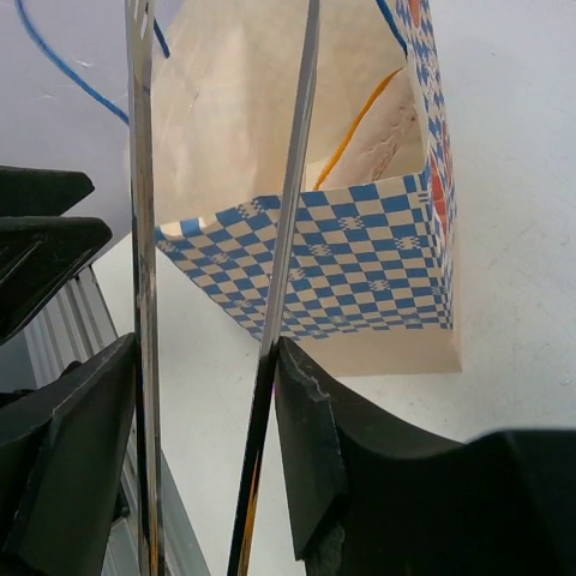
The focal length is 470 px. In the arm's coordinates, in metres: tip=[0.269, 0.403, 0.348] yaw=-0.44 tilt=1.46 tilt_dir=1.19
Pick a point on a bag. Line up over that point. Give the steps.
Bag: at (371, 309)
Spot straight below the gripper: (394, 496)
Error right in the picture ≈ 0.029 m, after correcting for the viewing angle (in raw pixels, the point is left of the landing spot)
Error up in the picture ≈ 0.095 m
Picture right, in the arm's axes = (cos(yaw), sin(yaw)) = (cos(-0.44), sin(-0.44)) = (0.905, -0.426)
Picture up, in the arm's axes = (-sin(yaw), cos(yaw)) = (0.426, 0.905)
Move = error right × picture right + error up × picture up = 0.029 × (0.905, -0.426) + 0.095 × (0.426, 0.905) = (0.067, 0.074) m
New position = tip + move = (0.269, 0.403) + (0.067, 0.074) = (0.336, 0.477) m
Distance to move = √(0.067² + 0.074²) = 0.100 m
Lined up already (within 0.02 m)? 0.100 ≥ 0.02, so no
